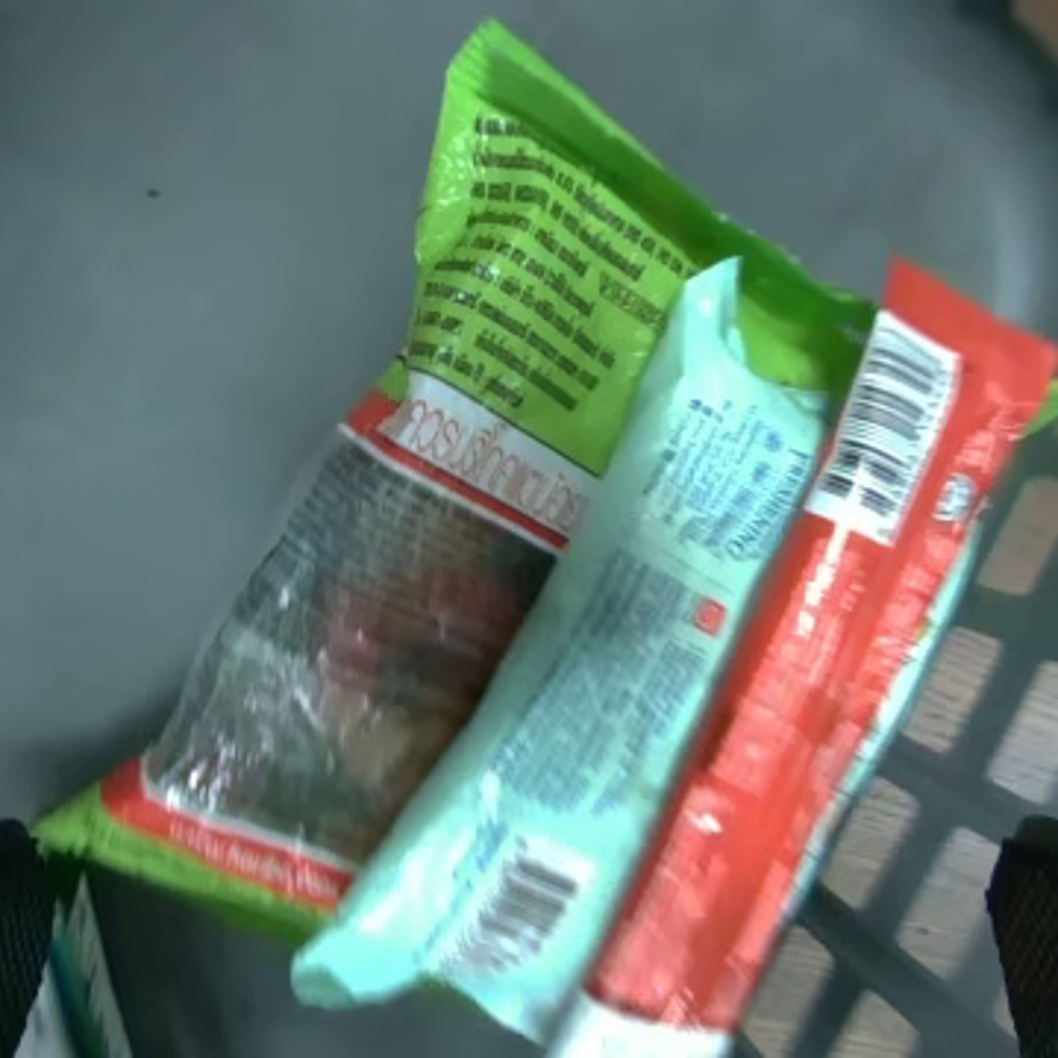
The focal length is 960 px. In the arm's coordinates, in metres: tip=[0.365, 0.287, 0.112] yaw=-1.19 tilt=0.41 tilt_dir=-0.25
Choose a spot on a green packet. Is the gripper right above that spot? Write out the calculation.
Green packet: pixel (357, 645)
Where the gripper would land: (418, 679)
Error right in the picture: about -0.010 m
Error up in the picture: about 0.007 m
Picture right, in the arm's axes = (cos(yaw), sin(yaw)) = (cos(-1.19), sin(-1.19)) = (0.372, -0.928)
Picture up, in the arm's axes = (-sin(yaw), cos(yaw)) = (0.928, 0.372)
Move = error right * picture right + error up * picture up = -0.010 * (0.372, -0.928) + 0.007 * (0.928, 0.372) = (0.003, 0.012) m
New position = tip + move = (0.365, 0.287) + (0.003, 0.012) = (0.368, 0.299) m
Distance to move = sqrt(0.003^2 + 0.012^2) = 0.012 m
Lined up (within 0.02 m)? 0.012 < 0.02, so yes
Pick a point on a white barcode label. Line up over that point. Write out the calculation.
White barcode label: pixel (897, 407)
Where the gripper would land: (418, 679)
Error right in the picture: about 0.069 m
Error up in the picture: about 0.047 m
Picture right, in the arm's axes = (cos(yaw), sin(yaw)) = (cos(-1.19), sin(-1.19)) = (0.372, -0.928)
Picture up, in the arm's axes = (-sin(yaw), cos(yaw)) = (0.928, 0.372)
Move = error right * picture right + error up * picture up = 0.069 * (0.372, -0.928) + 0.047 * (0.928, 0.372) = (0.069, -0.047) m
New position = tip + move = (0.365, 0.287) + (0.069, -0.047) = (0.434, 0.240) m
Distance to move = sqrt(0.069^2 + (-0.047)^2) = 0.083 m
Lined up to begin with (within 0.02 m)? 0.083 >= 0.02, so no
